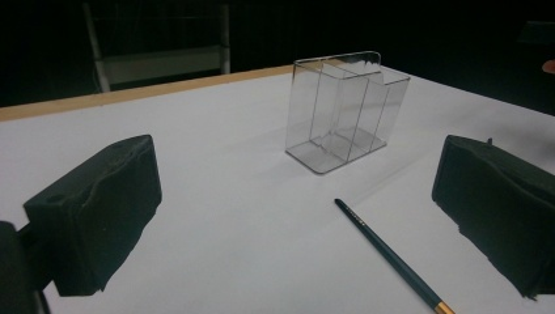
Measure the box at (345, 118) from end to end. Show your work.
Actual size ≈ 13.7 cm
Edge pixels: (340, 167), (354, 52)
Size in the image = √((354 − 340)² + (167 − 52)²) = 116 px
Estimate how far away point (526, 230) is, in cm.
6.2
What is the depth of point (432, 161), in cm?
33.8
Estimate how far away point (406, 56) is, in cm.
93.8
